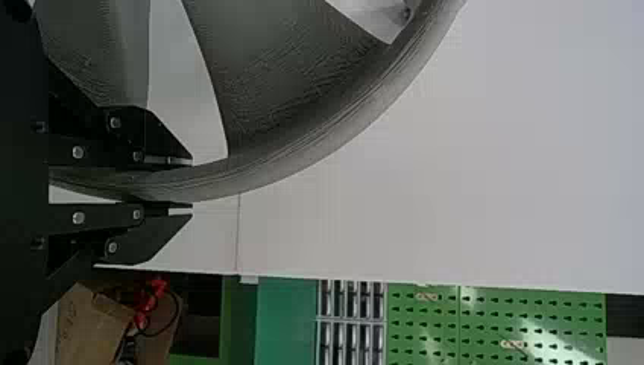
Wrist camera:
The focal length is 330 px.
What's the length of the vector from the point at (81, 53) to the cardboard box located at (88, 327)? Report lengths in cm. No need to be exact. ~75 cm
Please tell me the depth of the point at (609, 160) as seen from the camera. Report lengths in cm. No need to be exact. ~34 cm
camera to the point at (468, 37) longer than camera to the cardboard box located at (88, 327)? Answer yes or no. no
